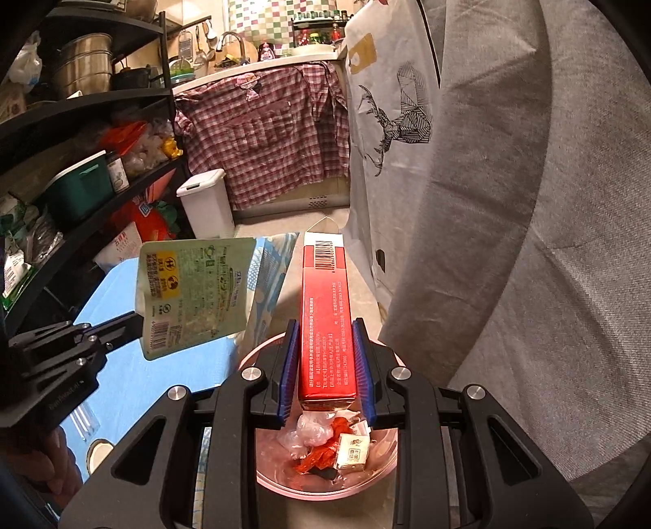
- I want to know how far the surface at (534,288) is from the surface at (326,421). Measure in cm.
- 40 cm
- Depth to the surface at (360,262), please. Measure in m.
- 0.94 m
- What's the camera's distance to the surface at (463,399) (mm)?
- 61 mm
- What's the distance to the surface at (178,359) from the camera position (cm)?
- 30 cm
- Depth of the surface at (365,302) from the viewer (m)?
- 0.79 m
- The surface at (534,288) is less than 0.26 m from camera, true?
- Yep
